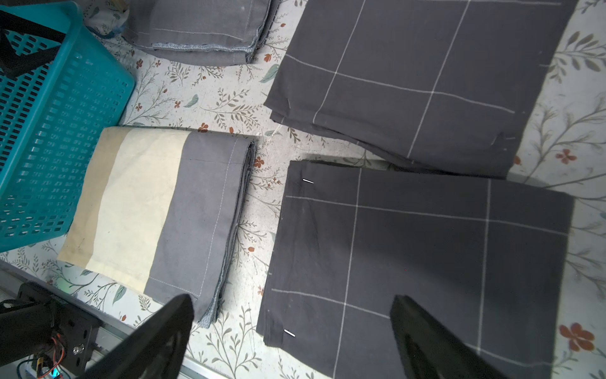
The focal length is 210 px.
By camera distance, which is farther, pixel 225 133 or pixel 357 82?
pixel 225 133

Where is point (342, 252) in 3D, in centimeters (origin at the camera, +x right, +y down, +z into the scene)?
(4.7, 6.0, 20.5)

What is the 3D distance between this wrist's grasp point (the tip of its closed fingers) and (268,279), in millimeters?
136

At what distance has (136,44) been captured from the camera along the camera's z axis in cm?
35.4

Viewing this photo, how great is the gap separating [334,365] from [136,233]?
28.3 cm

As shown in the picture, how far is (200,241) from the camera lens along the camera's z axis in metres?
0.26

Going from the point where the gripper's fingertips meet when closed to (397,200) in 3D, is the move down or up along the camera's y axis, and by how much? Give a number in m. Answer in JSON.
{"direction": "up", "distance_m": 0.038}

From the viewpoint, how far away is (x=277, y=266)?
0.22m

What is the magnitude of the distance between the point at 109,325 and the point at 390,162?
0.43 meters

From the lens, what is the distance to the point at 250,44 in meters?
0.27

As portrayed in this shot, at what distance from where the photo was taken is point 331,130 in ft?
0.74

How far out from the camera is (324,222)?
214 mm

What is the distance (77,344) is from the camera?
0.30 metres

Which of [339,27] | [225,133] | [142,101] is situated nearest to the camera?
[339,27]

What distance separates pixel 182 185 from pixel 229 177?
76 mm

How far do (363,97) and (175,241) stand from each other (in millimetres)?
274

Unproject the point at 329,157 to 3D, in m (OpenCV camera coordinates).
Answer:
(0.040, -0.030, 0.243)

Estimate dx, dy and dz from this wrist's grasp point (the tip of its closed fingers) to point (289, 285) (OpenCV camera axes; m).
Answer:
(-0.005, 0.042, 0.117)

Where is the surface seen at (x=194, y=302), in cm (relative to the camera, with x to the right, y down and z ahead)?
(-11.3, 12.3, 24.2)

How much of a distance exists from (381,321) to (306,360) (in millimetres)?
80

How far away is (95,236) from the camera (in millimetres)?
305

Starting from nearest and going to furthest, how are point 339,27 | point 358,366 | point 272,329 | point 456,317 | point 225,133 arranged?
point 456,317, point 358,366, point 272,329, point 339,27, point 225,133

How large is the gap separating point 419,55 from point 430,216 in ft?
0.48

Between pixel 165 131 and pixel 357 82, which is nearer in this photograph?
pixel 357 82

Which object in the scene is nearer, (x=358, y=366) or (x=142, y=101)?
(x=358, y=366)

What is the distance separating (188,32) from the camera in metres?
0.31

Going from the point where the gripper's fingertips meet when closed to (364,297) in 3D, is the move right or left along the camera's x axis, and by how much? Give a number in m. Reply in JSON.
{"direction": "right", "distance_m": 0.064}
